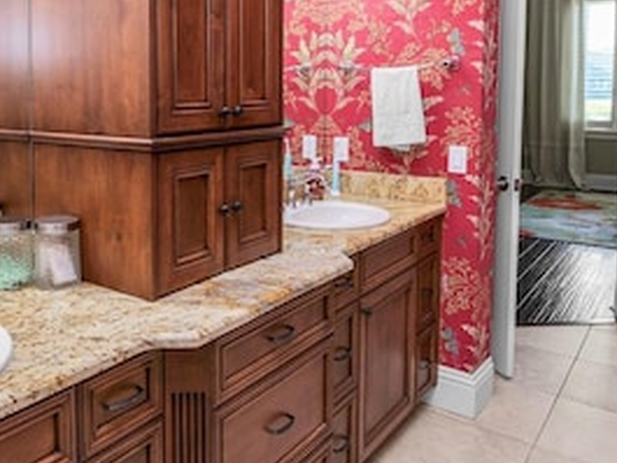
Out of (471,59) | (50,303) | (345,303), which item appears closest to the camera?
(50,303)

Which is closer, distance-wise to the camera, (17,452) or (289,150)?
(17,452)

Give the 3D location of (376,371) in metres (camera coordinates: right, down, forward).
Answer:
(0.19, 0.45, 2.40)

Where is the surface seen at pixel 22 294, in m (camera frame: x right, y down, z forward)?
(-0.68, 0.16, 1.46)

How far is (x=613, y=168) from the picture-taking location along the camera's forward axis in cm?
821

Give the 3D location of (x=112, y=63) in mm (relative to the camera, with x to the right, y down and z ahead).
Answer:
(-448, -383, 1393)

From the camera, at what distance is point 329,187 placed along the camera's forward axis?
10.1 feet

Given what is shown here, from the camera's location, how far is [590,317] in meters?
4.26

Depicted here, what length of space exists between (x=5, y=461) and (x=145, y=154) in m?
0.69

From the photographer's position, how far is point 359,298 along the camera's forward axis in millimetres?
2171

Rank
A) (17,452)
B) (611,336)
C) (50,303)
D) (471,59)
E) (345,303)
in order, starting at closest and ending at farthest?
1. (17,452)
2. (50,303)
3. (345,303)
4. (471,59)
5. (611,336)

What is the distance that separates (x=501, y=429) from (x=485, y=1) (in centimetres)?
168

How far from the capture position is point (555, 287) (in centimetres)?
479

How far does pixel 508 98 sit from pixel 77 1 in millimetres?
2096

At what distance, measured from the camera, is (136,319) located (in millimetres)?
1361

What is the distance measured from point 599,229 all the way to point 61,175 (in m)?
5.82

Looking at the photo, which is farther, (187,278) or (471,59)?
(471,59)

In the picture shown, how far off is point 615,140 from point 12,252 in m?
7.76

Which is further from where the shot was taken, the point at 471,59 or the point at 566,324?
the point at 566,324

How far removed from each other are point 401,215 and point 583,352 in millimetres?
1577

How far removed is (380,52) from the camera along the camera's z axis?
9.58 ft

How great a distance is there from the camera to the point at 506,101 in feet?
9.88

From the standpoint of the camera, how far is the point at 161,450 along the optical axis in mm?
1344
